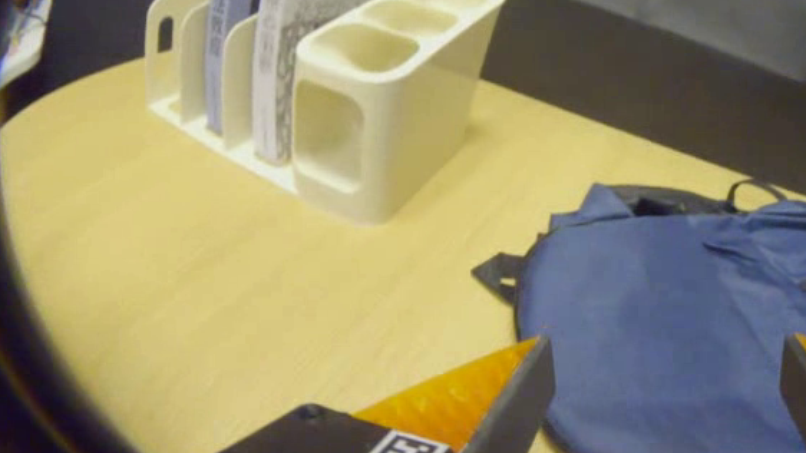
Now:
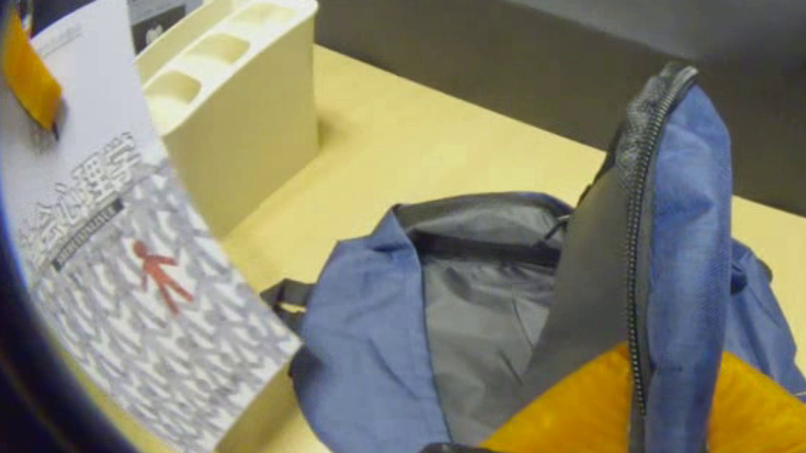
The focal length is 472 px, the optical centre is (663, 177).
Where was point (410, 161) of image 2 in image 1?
[557, 157]
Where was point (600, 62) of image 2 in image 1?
[718, 80]
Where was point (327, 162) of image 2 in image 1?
[473, 156]
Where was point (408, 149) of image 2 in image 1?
[544, 145]
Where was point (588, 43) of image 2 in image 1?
[710, 64]
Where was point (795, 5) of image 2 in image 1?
out of view
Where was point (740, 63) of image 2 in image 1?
out of view
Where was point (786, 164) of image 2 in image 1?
out of view
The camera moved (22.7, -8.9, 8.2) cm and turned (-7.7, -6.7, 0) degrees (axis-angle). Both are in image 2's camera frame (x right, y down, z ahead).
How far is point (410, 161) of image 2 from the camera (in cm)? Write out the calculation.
Match in image 1: (557, 157)
Lens distortion: too large to triangulate
Depth: about 49.8 cm
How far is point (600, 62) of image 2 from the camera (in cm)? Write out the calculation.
Match in image 1: (718, 80)
Lens distortion: too large to triangulate
Depth: about 53.6 cm
